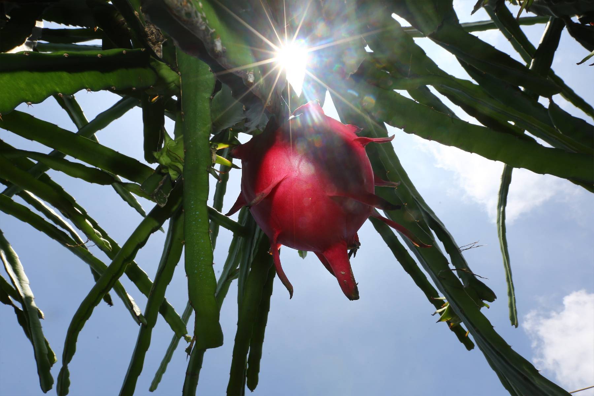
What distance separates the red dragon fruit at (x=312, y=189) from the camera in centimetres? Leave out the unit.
32.2
